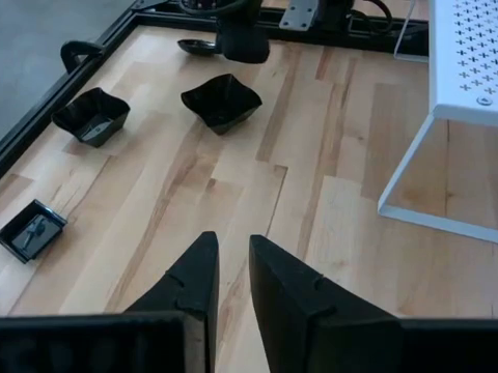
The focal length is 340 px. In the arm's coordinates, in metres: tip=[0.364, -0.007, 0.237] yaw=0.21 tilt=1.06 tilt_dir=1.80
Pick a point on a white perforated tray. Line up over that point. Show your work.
White perforated tray: at (482, 29)
Where the gripper would land: below the picture
Error right in the picture: about 0.233 m
Error up in the picture: about 0.246 m
Picture right, in the arm's axes = (cos(yaw), sin(yaw)) = (cos(0.21), sin(0.21)) = (0.978, 0.208)
Picture up, in the arm's axes = (-sin(yaw), cos(yaw)) = (-0.208, 0.978)
Move = error right * picture right + error up * picture up = 0.233 * (0.978, 0.208) + 0.246 * (-0.208, 0.978) = (0.177, 0.289) m
New position = tip + move = (0.364, -0.007) + (0.177, 0.289) = (0.541, 0.282) m
Length of the move = sqrt(0.177^2 + 0.289^2) = 0.339 m
Lined up to begin with (within 0.02 m)? 0.339 >= 0.02, so no
